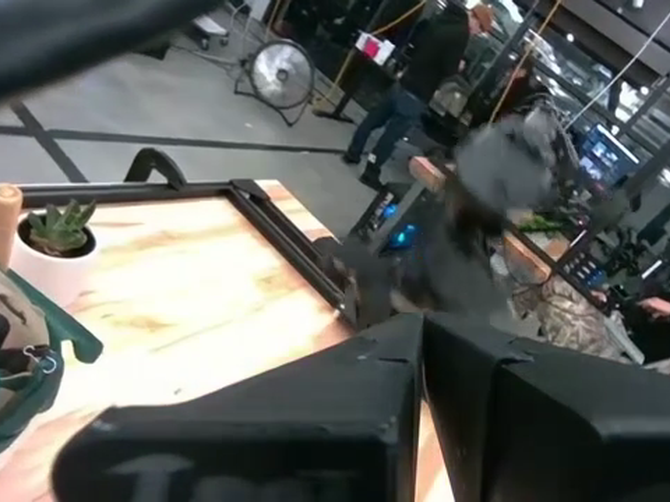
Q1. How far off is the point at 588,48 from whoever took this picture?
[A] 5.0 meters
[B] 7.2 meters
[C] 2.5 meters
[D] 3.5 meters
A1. [D]

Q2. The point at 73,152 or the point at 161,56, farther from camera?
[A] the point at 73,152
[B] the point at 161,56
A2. [B]

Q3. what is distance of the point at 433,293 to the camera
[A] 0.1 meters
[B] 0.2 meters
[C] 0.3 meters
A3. [C]

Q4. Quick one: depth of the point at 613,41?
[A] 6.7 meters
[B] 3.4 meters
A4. [B]

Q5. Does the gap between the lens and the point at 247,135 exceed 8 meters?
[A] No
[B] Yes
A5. [A]

